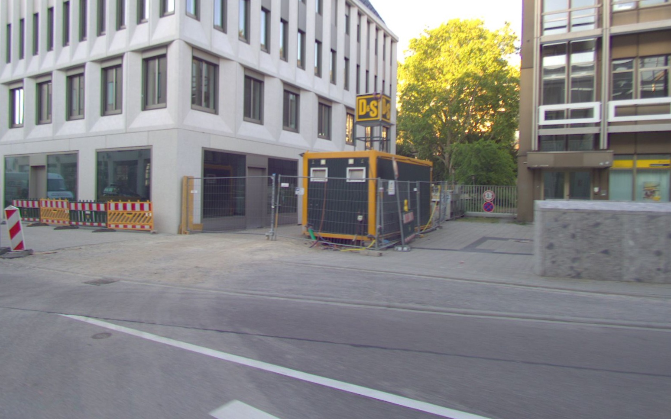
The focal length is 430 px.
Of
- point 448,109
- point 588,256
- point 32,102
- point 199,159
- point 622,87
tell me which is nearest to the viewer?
point 588,256

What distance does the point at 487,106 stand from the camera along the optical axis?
180ft

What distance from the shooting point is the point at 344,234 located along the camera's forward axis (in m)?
13.1

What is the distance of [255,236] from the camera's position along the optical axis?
1497 cm

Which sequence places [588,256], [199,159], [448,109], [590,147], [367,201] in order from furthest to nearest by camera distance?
1. [448,109]
2. [590,147]
3. [199,159]
4. [367,201]
5. [588,256]

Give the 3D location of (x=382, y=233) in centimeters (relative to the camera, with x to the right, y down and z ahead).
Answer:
(141, 71, 1340)

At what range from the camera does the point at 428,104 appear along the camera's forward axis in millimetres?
59257

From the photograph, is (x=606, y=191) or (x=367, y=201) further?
(x=606, y=191)

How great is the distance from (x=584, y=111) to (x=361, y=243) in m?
16.4

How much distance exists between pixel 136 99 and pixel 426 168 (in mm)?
11375

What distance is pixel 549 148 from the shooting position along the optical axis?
23590 mm

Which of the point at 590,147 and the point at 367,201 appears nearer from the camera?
the point at 367,201

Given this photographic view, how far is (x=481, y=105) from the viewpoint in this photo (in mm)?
53034

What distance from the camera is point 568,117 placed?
2361 centimetres

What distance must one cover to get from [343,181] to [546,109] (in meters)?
11.6

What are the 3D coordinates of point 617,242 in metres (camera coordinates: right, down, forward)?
(4.81, 0.54, 7.91)

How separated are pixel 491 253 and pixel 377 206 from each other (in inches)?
129

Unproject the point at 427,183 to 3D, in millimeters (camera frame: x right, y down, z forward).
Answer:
(3451, -965, 16663)

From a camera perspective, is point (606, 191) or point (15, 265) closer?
point (15, 265)

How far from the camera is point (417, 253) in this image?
12.3 metres

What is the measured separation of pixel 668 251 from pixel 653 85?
830 inches

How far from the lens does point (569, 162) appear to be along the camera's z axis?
19015 millimetres

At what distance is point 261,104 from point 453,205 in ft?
35.6
